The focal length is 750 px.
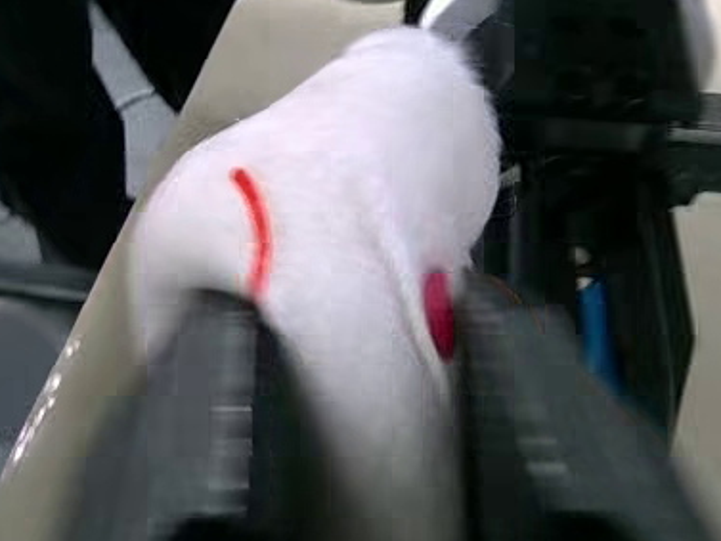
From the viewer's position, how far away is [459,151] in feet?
0.32

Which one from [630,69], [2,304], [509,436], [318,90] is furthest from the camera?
[2,304]

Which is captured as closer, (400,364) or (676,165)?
(400,364)

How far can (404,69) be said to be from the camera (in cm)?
10.1

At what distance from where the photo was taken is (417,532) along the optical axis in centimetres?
7.2

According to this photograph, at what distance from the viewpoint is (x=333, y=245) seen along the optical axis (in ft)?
0.24

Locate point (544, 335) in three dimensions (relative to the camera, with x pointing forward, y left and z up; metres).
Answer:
(0.074, -0.017, -0.006)

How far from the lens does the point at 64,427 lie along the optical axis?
0.20 m

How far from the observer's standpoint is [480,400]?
7.0 centimetres

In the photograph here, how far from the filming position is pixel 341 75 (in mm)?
101

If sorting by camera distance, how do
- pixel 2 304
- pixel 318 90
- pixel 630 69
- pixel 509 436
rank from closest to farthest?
pixel 509 436
pixel 318 90
pixel 630 69
pixel 2 304

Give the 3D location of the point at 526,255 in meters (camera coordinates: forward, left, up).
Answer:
(0.141, -0.030, 0.003)

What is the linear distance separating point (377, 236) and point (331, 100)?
25 millimetres

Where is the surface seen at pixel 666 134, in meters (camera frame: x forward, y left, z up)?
(0.145, -0.056, 0.025)

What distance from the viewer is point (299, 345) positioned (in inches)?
2.74

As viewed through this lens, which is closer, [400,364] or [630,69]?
[400,364]

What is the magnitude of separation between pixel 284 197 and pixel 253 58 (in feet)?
0.76

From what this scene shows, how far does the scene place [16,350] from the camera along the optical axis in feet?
1.15

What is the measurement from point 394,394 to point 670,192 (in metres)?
0.10

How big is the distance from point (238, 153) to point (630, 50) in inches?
3.56

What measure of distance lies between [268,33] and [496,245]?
189 millimetres

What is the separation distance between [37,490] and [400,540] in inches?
6.00

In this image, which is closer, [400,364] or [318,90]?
[400,364]
